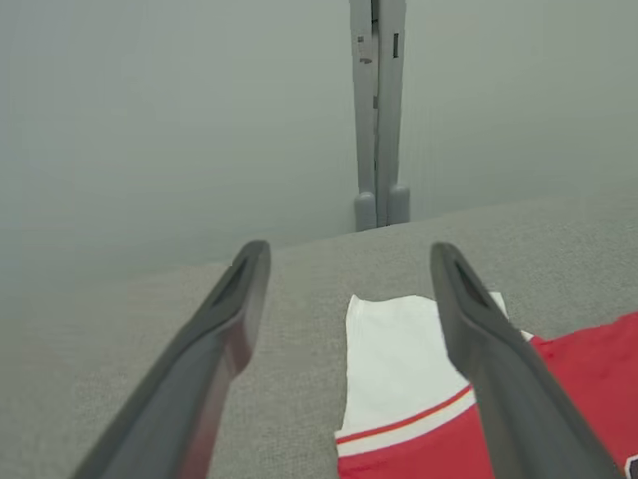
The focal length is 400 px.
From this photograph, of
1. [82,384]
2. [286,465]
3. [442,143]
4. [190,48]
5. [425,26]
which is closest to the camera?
[286,465]

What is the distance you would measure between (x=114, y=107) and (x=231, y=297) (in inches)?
21.89

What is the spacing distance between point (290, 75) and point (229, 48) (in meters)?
0.089

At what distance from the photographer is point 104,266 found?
0.690 meters

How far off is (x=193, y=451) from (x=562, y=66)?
0.805m

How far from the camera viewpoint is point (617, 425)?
246 millimetres

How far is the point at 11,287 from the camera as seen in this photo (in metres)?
0.675

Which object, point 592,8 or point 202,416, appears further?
point 592,8

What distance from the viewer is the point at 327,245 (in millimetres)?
444

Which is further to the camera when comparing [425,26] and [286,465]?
[425,26]

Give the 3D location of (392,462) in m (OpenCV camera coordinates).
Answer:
(0.046, 0.138, 0.247)

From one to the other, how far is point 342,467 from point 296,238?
0.522m

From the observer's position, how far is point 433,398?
0.274m

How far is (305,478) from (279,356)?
0.305 ft

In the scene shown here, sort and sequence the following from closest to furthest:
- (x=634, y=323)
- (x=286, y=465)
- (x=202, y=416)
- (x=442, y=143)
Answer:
1. (x=202, y=416)
2. (x=286, y=465)
3. (x=634, y=323)
4. (x=442, y=143)

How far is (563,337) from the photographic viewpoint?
0.945ft

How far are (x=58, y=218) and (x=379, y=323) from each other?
54.4cm

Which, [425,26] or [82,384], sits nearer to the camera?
[82,384]

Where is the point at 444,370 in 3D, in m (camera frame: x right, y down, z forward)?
(0.092, 0.096, 0.289)

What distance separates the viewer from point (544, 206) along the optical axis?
44.7 cm

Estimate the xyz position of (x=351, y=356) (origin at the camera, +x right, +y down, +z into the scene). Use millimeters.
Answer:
(25, 91, 309)

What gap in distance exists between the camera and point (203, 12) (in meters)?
0.497

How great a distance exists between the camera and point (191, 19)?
0.499m
